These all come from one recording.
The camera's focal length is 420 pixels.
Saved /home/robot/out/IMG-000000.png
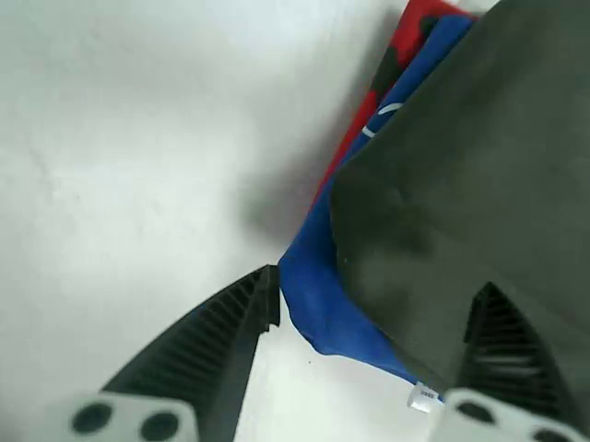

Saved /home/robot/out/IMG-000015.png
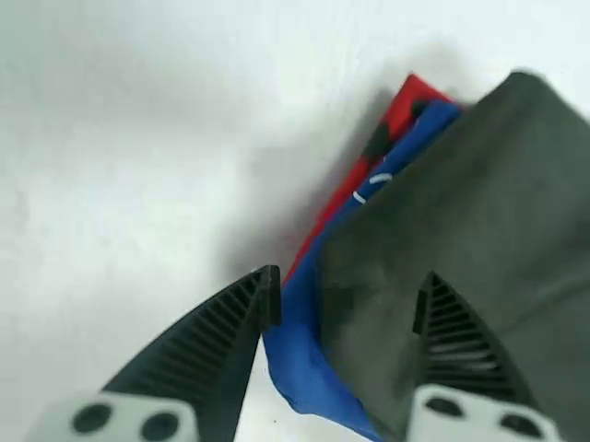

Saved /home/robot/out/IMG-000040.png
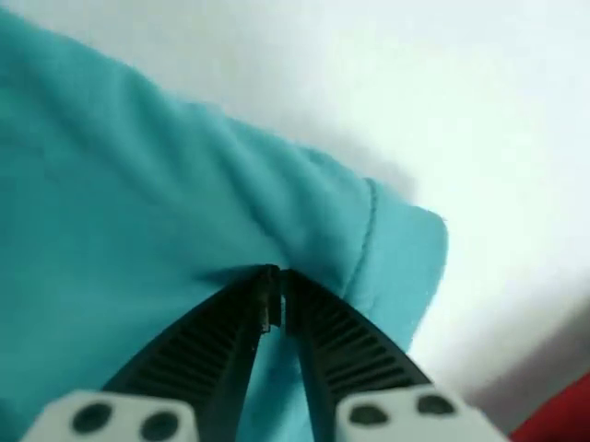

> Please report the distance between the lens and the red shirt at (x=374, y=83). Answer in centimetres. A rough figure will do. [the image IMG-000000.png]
around 18cm
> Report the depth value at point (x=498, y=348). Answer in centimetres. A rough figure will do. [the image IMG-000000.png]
around 9cm
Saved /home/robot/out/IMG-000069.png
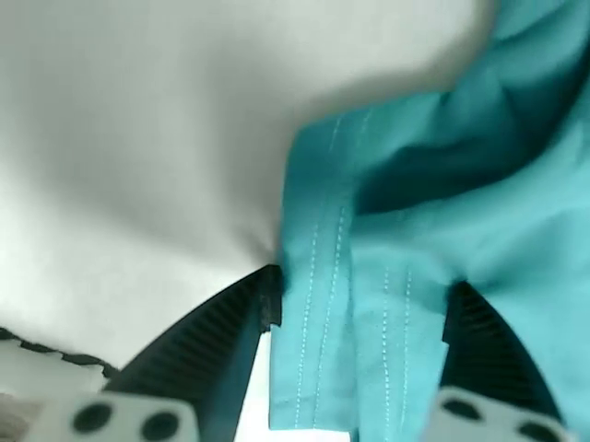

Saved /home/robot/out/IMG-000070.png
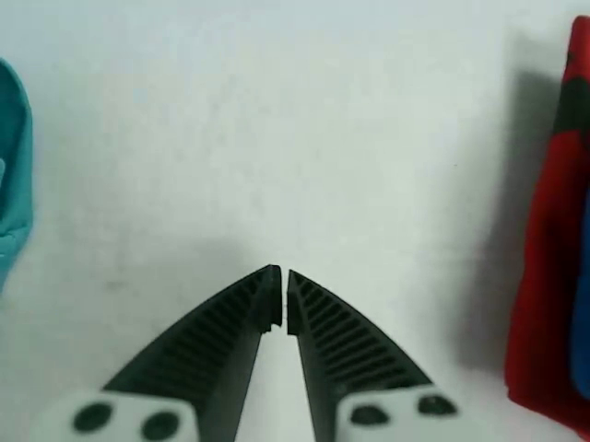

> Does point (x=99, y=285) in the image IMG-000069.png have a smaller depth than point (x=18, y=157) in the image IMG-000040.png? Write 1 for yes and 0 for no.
0
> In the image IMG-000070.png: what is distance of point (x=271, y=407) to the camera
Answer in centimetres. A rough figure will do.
around 14cm
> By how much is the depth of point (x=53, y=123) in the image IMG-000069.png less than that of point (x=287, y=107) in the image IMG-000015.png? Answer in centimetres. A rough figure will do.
9cm
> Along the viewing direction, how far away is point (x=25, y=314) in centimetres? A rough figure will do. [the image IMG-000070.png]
around 15cm
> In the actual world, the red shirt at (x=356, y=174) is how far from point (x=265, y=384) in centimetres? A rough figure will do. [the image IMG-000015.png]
around 12cm
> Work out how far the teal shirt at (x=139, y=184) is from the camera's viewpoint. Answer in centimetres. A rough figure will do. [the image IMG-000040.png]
around 12cm
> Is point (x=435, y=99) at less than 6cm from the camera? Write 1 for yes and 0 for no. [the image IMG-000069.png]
0
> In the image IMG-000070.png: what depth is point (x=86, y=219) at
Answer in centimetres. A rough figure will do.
around 15cm
